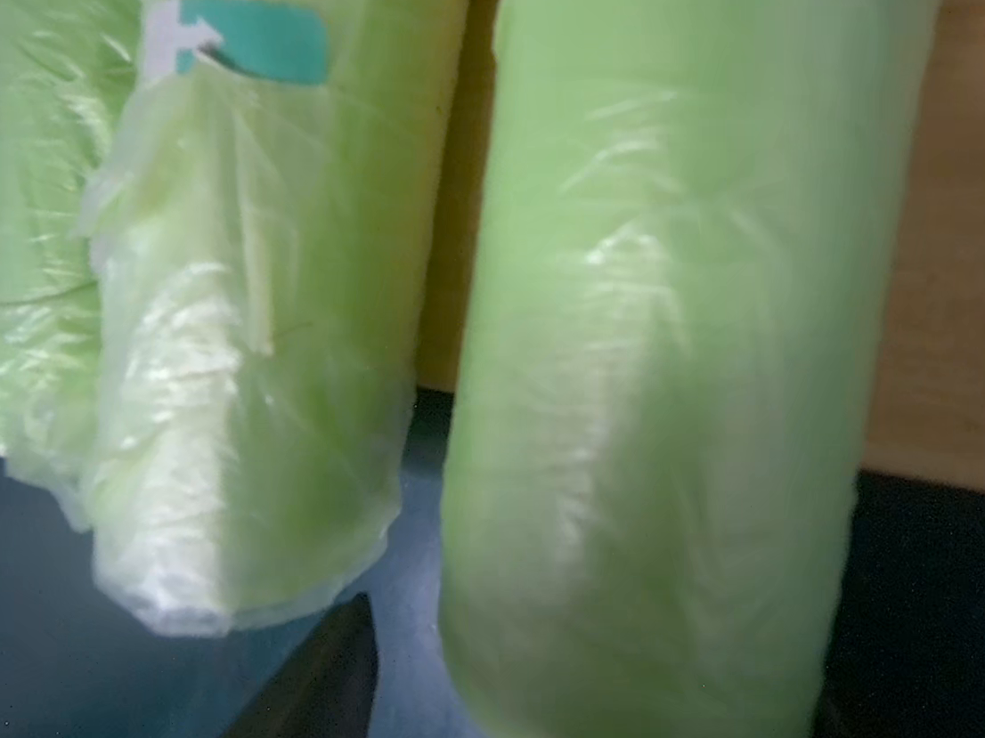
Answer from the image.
Q1. Looking through the gripper camera, what's the vertical distance between the gripper's aim line and the teal label located at column 273, row 43 in inches? Round it. Digits only. Count up as positive.
A1. +3

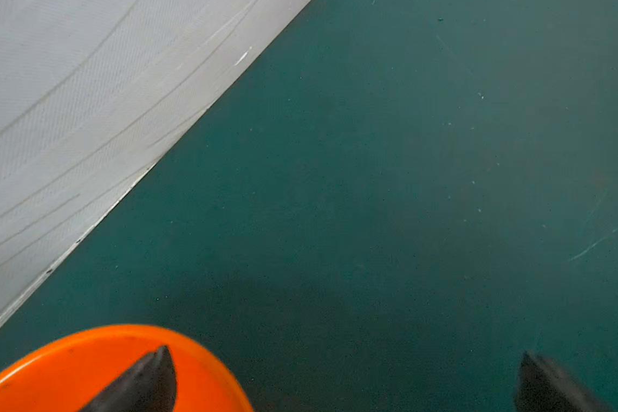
Q2. Looking through the gripper camera, what's the vertical distance between the gripper's aim line and the orange bowl located at column 30, row 390 in inches? Round it. Digits only. Use signs: + is up.
A2. -1

